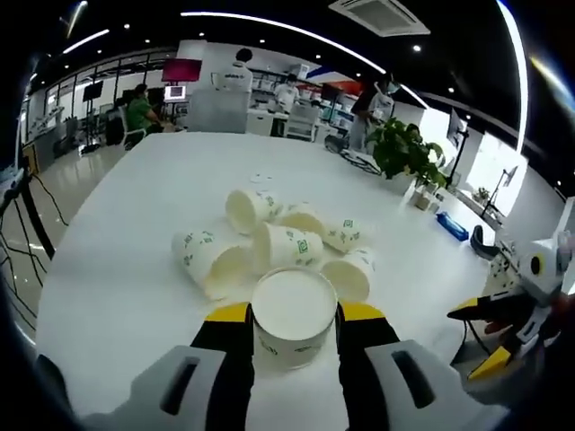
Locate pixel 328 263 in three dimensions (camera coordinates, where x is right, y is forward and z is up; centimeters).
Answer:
(4.6, 23.4, -6.0)

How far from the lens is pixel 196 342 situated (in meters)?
0.061

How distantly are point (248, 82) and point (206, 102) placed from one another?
3.008 feet

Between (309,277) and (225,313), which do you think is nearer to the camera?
(225,313)

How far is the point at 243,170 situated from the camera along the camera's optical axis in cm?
54.4

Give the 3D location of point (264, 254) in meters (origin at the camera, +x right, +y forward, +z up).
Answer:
(-0.034, 0.228, -0.047)

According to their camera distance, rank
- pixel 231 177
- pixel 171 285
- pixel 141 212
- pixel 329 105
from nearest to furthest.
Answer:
1. pixel 171 285
2. pixel 141 212
3. pixel 231 177
4. pixel 329 105

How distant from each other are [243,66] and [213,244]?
2282 mm

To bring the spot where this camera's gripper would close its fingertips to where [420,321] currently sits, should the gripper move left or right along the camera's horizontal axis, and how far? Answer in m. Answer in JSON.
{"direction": "right", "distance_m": 0.217}

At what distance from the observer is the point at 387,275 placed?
1.024ft

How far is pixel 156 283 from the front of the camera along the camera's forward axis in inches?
7.60

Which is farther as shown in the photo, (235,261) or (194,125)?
(194,125)

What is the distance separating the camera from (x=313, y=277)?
0.120 meters

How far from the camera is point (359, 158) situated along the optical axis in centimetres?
109.5

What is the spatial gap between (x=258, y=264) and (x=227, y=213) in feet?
0.420

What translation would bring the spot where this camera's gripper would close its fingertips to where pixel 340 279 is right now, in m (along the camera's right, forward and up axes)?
(0.064, 0.104, -0.030)

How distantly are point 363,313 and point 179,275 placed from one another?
9.16 inches

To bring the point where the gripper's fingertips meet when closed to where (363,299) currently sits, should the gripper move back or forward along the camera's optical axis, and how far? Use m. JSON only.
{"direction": "forward", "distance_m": 0.087}

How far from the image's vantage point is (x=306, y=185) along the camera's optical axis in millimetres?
555

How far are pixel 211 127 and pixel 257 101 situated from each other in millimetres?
3538

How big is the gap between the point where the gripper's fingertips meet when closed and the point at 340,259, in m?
0.118

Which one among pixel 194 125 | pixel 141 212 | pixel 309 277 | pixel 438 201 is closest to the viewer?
pixel 309 277

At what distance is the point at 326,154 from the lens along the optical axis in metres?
0.974

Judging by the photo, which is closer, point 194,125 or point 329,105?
point 194,125

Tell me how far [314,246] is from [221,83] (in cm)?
219.4

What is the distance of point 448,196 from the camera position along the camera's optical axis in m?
1.260

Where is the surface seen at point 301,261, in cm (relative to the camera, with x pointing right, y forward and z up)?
(1.2, 24.4, -5.9)
